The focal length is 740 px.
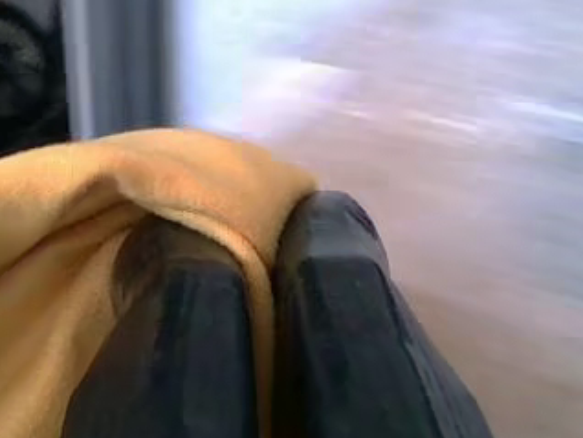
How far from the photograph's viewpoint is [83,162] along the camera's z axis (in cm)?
8.9

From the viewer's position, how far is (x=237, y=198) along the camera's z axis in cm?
8.6

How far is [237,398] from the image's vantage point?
6.2cm

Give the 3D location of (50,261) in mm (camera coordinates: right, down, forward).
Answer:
(-31, 6, 93)

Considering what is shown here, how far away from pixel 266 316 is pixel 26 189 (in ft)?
0.11

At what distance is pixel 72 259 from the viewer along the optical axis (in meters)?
0.09

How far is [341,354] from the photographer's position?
0.216 feet

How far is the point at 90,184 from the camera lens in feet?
0.29

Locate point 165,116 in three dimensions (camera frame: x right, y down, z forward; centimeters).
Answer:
(-14.2, -11.5, 81.9)

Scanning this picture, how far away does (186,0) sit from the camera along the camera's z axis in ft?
2.52

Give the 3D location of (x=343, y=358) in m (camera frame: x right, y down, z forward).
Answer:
(0.004, 0.012, 0.065)

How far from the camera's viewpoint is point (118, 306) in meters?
0.09

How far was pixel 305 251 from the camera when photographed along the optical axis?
0.254 feet
